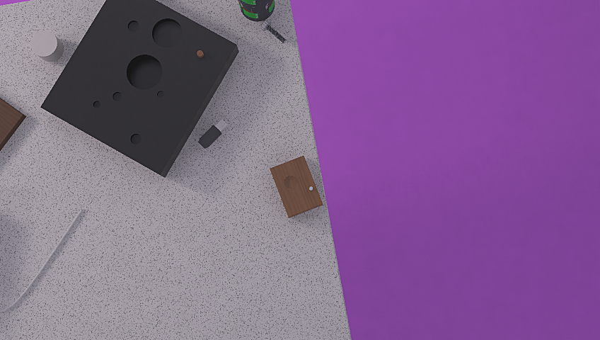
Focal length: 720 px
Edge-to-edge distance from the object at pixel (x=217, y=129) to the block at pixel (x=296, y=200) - 0.090 metres
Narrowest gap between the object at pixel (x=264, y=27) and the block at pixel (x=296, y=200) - 0.173 metres
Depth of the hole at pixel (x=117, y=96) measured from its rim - 0.005 metres
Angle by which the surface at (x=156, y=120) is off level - 0 deg
